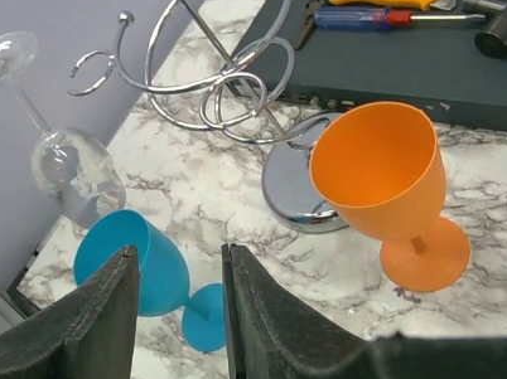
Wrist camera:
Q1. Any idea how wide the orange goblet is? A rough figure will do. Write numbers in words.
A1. three inches

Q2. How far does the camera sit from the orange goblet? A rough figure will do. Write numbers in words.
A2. fifteen inches

